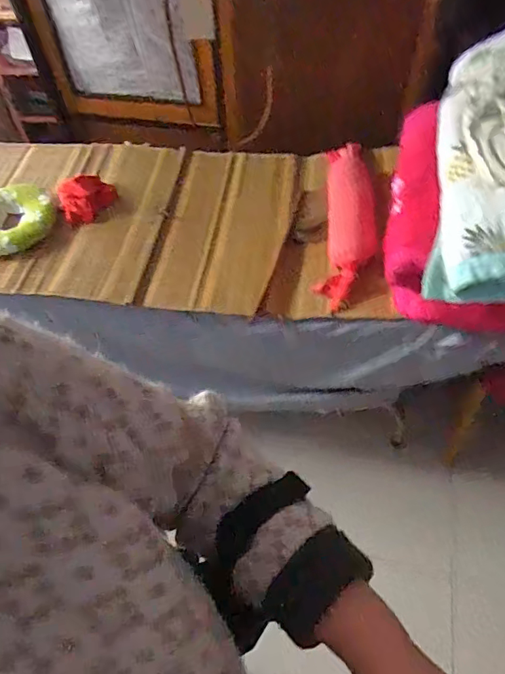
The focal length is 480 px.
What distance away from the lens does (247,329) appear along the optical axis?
1.11 meters

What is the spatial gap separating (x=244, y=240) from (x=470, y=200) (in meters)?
0.65

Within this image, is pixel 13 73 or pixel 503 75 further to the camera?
pixel 13 73

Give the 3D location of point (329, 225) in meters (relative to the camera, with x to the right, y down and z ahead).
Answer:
(0.192, -0.277, 1.233)

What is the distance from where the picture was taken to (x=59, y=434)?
21.1 cm

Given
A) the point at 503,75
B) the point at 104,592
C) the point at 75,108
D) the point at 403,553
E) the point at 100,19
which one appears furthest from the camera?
the point at 75,108

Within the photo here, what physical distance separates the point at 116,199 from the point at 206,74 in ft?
1.42

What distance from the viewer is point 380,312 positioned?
1015 millimetres

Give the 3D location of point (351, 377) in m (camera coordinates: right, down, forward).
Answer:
(0.240, 0.101, 1.186)

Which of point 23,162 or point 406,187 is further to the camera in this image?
point 23,162

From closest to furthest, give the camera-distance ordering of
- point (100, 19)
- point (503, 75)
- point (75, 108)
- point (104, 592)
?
1. point (104, 592)
2. point (503, 75)
3. point (100, 19)
4. point (75, 108)

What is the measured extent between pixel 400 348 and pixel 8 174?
3.652 ft

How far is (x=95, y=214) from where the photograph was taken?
1.22 meters

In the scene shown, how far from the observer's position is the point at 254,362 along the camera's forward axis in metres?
1.15

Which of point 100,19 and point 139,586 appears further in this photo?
point 100,19

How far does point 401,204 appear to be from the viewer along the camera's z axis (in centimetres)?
102.3

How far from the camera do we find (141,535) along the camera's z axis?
0.705ft

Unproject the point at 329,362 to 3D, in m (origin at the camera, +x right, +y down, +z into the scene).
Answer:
(0.178, 0.062, 1.135)

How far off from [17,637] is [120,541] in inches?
2.03

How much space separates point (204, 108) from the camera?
150.0 cm

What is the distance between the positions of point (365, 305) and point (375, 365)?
15.9 cm

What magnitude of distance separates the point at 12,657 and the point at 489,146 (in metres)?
1.00

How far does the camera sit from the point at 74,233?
1.23 meters
